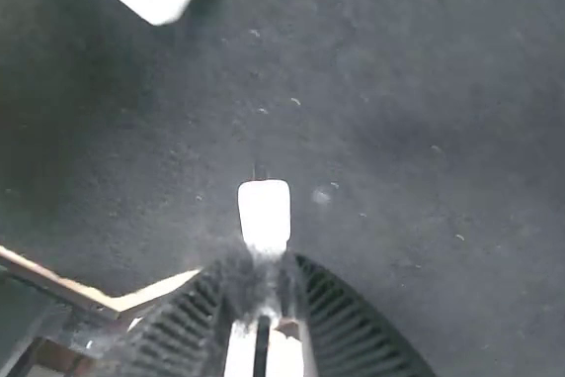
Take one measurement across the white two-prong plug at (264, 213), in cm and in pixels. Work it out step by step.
True size ≈ 2.2 cm
Endpoints: (263, 180), (266, 256)
Size in pixels = √((266 - 263)² + (256 - 180)²) = 76 px
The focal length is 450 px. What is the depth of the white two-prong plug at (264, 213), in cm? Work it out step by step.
Depth = focal length × true size / size in pixels = 450 × 2.2 / 76 = 13.0 cm
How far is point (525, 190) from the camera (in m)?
0.197
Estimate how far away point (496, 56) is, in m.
0.171
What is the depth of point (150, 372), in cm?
8.6
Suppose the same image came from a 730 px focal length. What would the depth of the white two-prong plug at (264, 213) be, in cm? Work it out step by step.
Depth = focal length × true size / size in pixels = 730 × 2.2 / 76 = 21.1 cm
